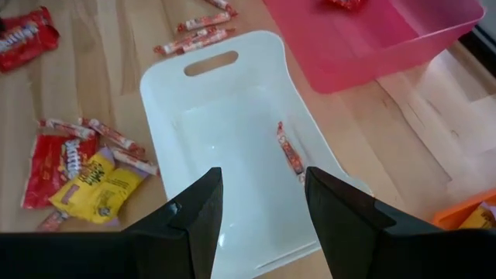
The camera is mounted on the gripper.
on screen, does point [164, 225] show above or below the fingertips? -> below
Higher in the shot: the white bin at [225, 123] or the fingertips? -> the white bin at [225, 123]
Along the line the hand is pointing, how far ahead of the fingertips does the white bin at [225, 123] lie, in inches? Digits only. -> 7.2
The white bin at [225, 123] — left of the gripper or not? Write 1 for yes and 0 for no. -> 1
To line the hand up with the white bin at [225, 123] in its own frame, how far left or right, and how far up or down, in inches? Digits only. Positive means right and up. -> (-1.4, -1.2)
